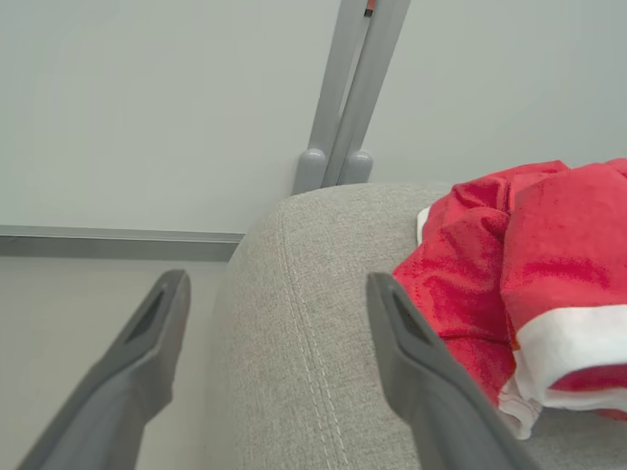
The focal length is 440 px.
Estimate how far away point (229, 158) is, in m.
0.610
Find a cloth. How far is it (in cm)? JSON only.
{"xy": [585, 305], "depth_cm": 16.2}
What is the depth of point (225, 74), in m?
0.533
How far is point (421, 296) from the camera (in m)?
0.222
